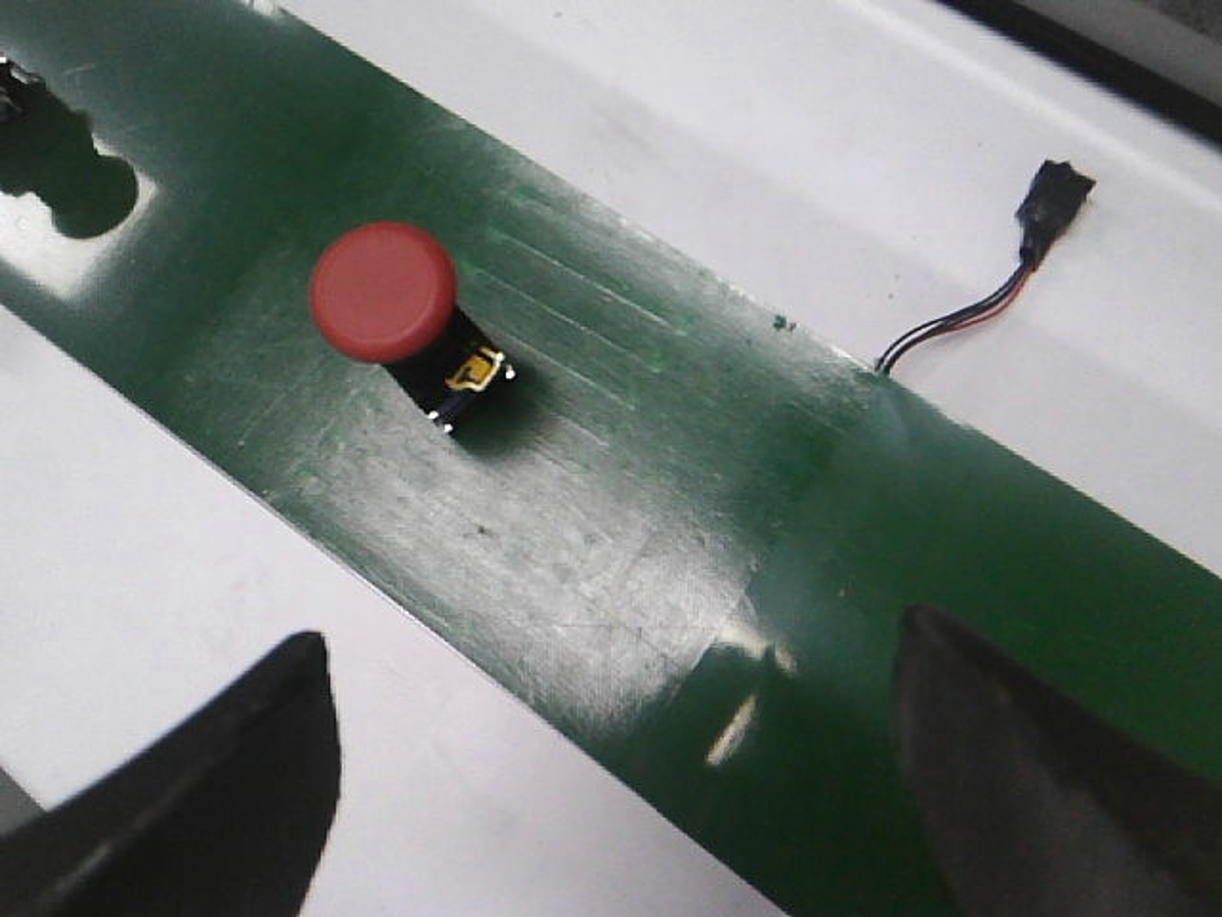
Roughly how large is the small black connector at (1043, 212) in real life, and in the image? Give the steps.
Actual size ≈ 3.5 cm
Endpoints: (1020, 248), (1073, 169)
Size in the image = sqrt((1073 - 1020)^2 + (248 - 169)^2) = 95 px
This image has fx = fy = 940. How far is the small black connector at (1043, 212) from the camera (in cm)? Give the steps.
Distance = focal length * actual size / size in the image = 940 * 3.5 / 95 = 34.6 cm
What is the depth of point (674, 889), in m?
0.328
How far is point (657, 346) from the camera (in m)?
0.301
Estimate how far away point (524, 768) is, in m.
0.342
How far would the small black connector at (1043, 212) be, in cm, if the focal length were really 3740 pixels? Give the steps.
Distance = focal length * actual size / size in the image = 3740 * 3.5 / 95 = 137.8 cm
